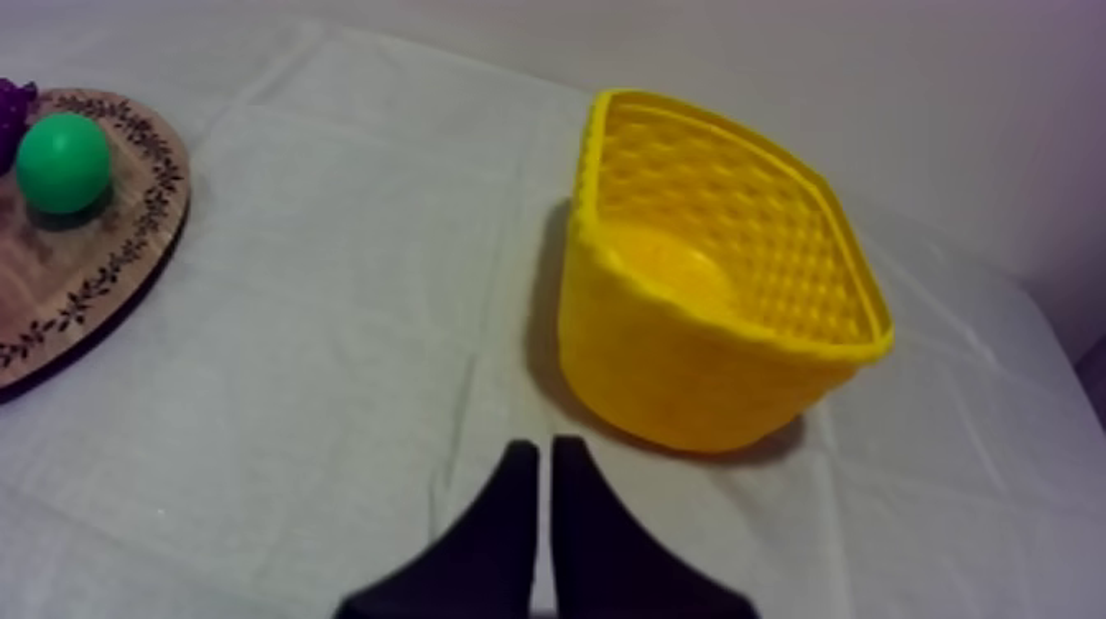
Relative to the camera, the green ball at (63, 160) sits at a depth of 28 cm.
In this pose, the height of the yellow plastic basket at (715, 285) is 11 cm.
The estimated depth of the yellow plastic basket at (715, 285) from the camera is 48 cm.
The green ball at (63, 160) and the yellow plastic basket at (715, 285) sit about 46 cm from each other.
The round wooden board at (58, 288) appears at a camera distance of 28 cm.
